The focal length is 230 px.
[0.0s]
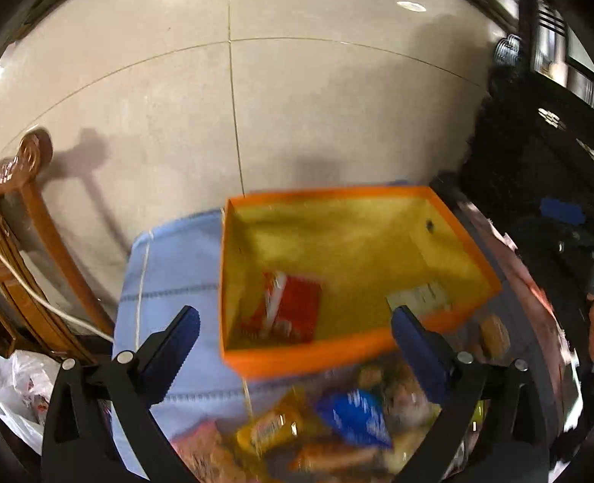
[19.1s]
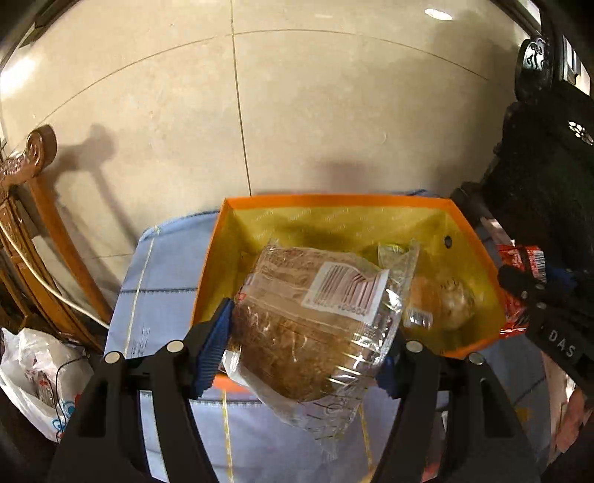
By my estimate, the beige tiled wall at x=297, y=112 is 29.1 cm from the camera.
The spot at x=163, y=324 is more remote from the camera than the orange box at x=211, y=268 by 4.9 cm.
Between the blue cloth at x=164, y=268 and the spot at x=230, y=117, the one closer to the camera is the spot at x=230, y=117.
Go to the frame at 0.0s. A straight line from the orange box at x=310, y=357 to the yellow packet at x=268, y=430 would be 10.4 cm long.
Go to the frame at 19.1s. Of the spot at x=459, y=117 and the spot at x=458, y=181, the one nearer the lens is the spot at x=459, y=117.
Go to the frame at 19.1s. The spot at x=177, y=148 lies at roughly 30.7 cm from the camera.
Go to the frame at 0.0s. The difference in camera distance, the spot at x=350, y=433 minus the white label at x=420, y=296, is -18.0 cm.
